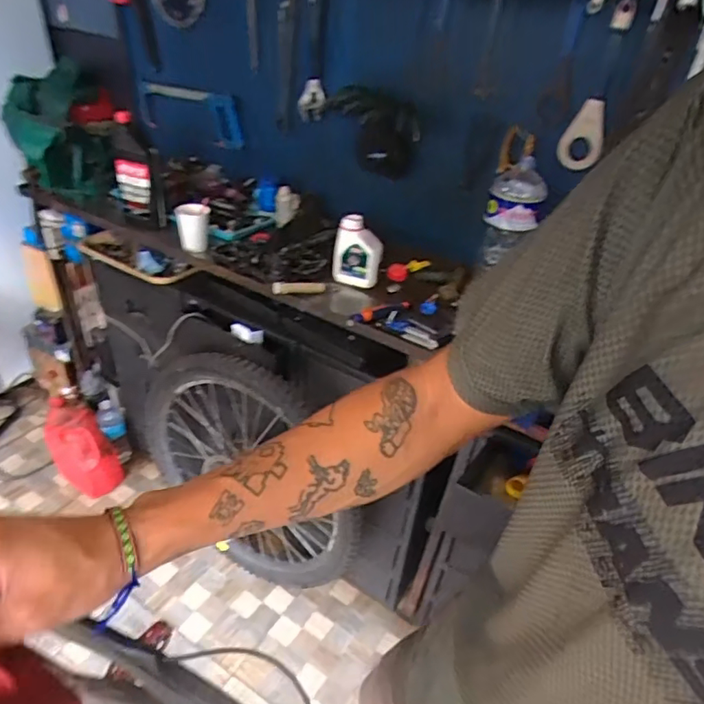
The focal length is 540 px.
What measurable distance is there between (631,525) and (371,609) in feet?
4.82

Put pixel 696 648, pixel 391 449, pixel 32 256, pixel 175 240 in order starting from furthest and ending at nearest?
1. pixel 32 256
2. pixel 175 240
3. pixel 391 449
4. pixel 696 648

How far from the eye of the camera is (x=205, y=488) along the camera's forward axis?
369 millimetres

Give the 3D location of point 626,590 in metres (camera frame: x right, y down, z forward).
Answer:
(0.126, 0.109, 0.243)

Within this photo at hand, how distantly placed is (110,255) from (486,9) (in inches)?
42.75

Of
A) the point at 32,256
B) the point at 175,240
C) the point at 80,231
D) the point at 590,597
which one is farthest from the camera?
the point at 32,256

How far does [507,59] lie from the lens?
3.647 ft

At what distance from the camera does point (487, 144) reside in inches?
49.96

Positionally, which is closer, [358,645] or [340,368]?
[340,368]

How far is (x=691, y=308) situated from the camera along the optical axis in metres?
0.24

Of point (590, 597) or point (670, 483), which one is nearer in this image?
point (670, 483)

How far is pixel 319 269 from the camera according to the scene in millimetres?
1274

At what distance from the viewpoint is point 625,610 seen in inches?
9.50

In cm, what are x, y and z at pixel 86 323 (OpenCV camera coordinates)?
(-92.1, -9.3, 187.5)

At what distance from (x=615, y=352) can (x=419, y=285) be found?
1.00m

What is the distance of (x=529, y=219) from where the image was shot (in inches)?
42.71

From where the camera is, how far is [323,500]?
39.6 centimetres

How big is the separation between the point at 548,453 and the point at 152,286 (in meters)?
1.29

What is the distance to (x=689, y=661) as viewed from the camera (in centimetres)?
21.6

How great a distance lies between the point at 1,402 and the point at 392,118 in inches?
72.39

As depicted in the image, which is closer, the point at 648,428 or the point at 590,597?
the point at 648,428

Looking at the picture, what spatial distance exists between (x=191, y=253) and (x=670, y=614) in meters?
1.27

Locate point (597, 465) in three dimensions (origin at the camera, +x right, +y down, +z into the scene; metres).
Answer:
(0.131, 0.061, 0.289)
